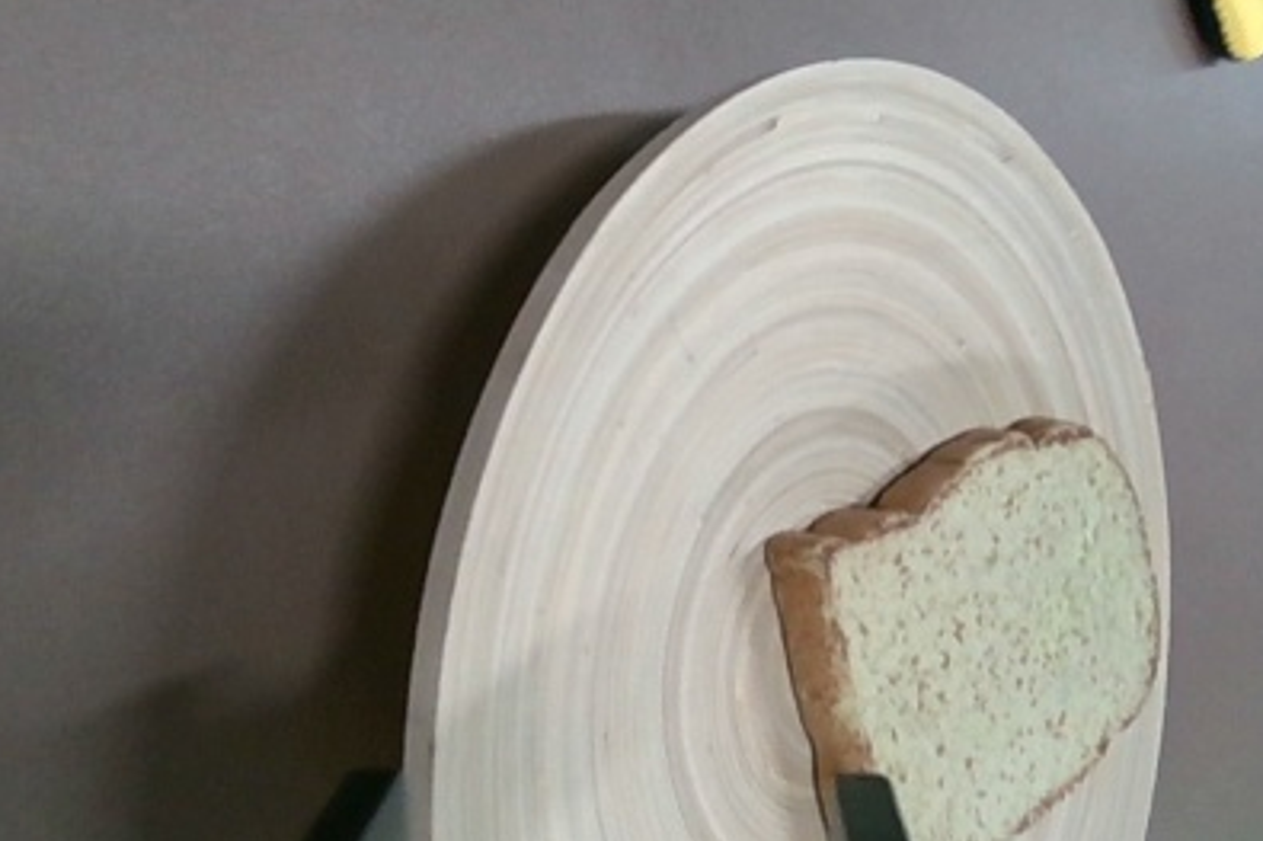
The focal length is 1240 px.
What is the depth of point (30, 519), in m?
0.201
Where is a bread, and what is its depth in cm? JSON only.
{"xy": [973, 615], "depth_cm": 34.6}
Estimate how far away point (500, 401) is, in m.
0.214
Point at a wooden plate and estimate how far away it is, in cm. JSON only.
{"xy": [845, 270], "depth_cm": 31.7}
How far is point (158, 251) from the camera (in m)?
0.216
